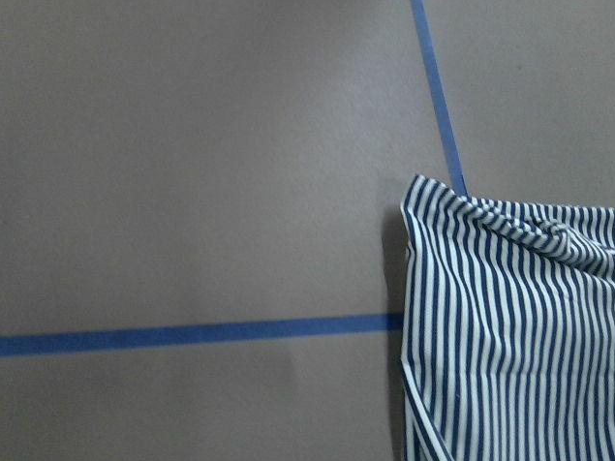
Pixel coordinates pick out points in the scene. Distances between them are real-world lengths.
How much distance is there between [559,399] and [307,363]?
0.14 metres

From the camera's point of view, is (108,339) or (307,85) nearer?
(108,339)

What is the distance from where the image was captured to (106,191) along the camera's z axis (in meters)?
0.25

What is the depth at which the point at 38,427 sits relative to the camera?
20.6cm

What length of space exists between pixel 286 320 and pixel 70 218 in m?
0.13

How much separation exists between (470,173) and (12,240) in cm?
27.1

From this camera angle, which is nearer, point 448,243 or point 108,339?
point 108,339

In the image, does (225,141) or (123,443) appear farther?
(225,141)

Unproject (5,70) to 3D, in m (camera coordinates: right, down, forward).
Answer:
(-0.178, -0.095, 0.265)

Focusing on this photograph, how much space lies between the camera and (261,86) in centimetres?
29.1

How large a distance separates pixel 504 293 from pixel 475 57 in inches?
7.19

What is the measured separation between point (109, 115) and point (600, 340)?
31.7 centimetres

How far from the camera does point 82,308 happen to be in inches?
8.91

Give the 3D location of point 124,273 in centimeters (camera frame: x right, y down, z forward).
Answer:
(-9.6, 2.3, 23.6)

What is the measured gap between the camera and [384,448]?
0.752 feet

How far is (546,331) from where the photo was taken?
25.5 cm

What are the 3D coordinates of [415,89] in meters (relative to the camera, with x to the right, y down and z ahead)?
(0.074, -0.098, 0.312)

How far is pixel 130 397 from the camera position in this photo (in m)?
0.22

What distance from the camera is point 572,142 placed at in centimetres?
32.3

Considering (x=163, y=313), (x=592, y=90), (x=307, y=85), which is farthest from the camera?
(x=592, y=90)

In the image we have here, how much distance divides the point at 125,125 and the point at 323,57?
0.451 ft

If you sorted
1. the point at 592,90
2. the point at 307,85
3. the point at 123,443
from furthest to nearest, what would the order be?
the point at 592,90 > the point at 307,85 > the point at 123,443

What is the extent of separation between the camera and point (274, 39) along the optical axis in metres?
0.31
